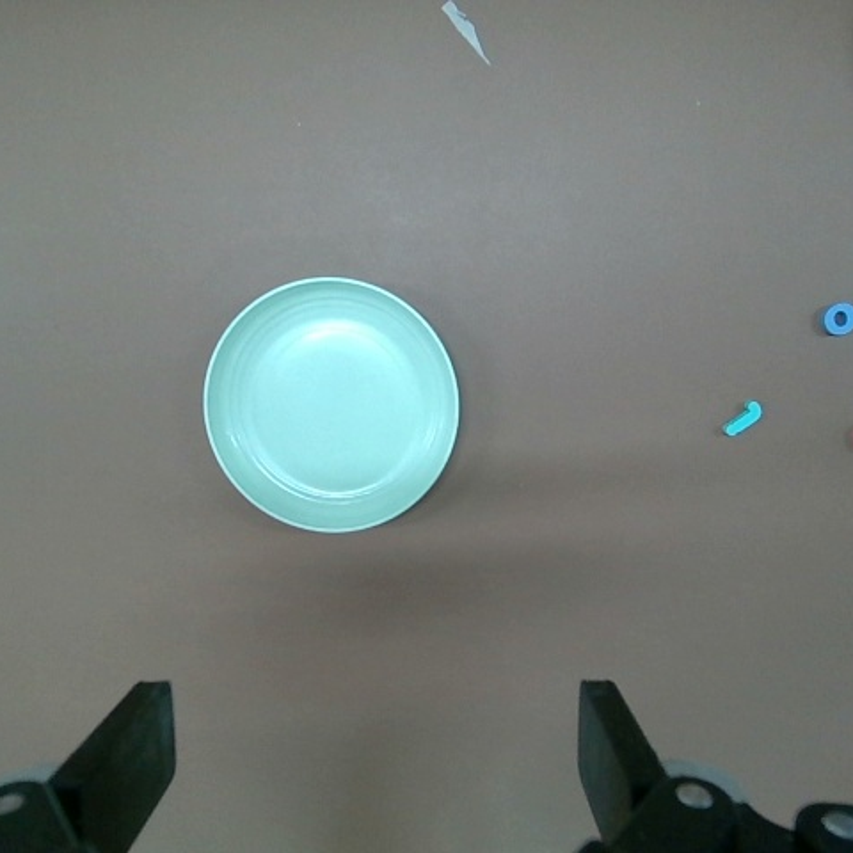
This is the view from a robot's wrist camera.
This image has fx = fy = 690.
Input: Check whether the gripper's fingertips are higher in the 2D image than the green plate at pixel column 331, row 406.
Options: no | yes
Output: no
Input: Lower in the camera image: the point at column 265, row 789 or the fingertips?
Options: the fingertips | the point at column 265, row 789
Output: the point at column 265, row 789
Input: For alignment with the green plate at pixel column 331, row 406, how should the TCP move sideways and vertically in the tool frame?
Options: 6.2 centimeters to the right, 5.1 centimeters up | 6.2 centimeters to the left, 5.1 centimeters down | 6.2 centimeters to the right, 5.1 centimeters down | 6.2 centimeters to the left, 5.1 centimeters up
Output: 6.2 centimeters to the left, 5.1 centimeters up
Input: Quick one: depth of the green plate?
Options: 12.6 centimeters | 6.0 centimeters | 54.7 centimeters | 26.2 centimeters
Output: 54.7 centimeters
